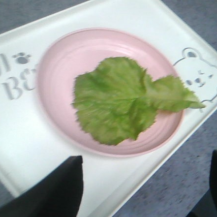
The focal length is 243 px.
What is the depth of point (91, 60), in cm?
36.1
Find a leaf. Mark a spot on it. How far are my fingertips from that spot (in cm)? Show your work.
Where the fingertips would meet: pixel (145, 168), depth ≈ 12.0 cm
Leaf: pixel (117, 98), depth ≈ 32.1 cm
Ahead = object depth − fingertip depth = 32.1 − 12.0 = 20.1 cm
Right of the fingertips ≈ -3.7 cm
Down from the fingertips ≈ -4.2 cm
Total distance = √(ahead² + right² + down²) = √(20.1² + (-3.7)² + (-4.2)²) = 20.9 cm
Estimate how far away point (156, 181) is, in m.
0.31
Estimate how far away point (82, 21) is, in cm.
38.7
